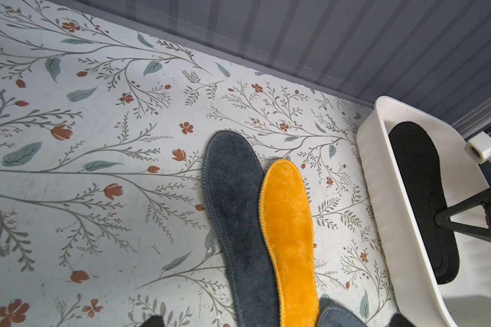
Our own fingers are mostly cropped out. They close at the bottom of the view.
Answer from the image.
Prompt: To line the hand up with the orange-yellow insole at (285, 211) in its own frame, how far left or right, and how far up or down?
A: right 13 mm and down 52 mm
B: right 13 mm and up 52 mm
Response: A

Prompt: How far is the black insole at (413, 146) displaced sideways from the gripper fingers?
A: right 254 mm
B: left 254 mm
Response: A

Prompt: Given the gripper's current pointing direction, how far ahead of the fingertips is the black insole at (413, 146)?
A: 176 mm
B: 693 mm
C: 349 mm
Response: C

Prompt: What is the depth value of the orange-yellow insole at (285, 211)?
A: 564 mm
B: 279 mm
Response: B

